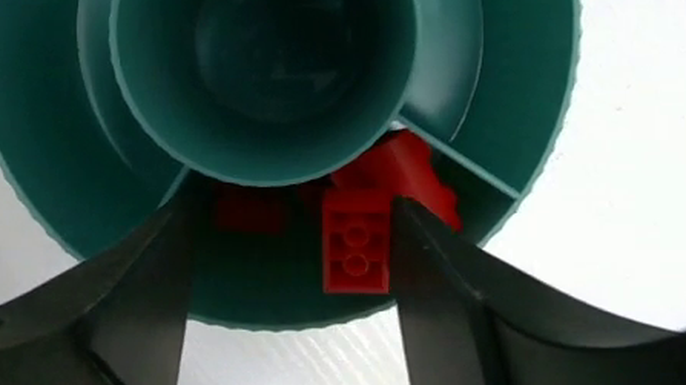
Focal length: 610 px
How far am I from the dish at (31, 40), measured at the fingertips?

9.0 centimeters

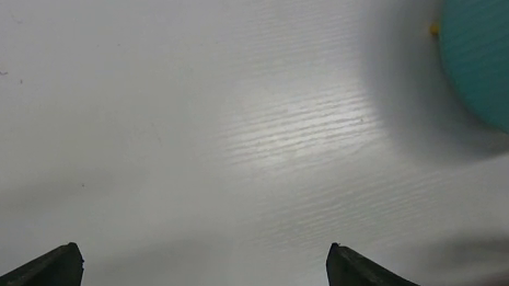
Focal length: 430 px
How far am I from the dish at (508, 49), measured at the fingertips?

19.9 centimeters

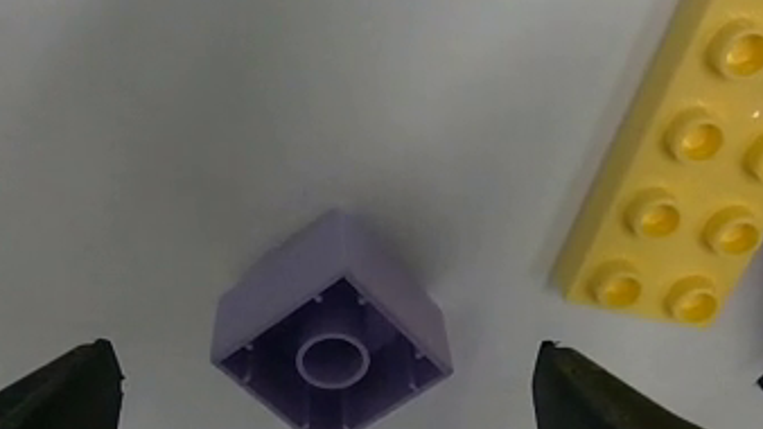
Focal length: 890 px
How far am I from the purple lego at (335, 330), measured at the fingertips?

0.9 centimeters

